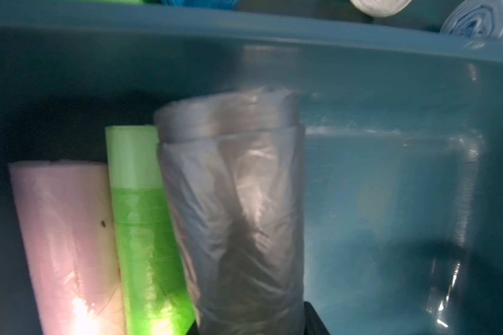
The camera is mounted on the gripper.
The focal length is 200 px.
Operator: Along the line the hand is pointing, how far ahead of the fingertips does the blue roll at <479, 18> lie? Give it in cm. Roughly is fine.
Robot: ~10cm.
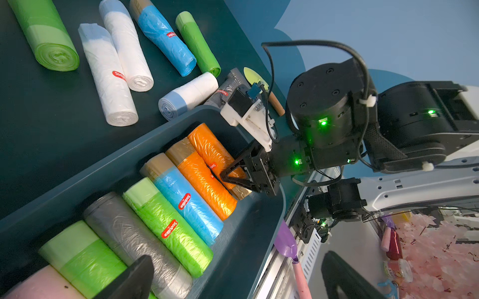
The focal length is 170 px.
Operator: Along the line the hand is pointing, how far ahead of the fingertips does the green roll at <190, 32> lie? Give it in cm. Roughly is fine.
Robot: ~39cm.
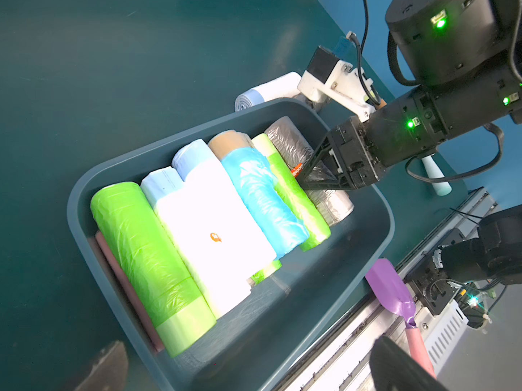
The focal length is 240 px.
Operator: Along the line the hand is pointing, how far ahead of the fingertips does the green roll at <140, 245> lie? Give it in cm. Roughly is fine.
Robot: ~10cm.
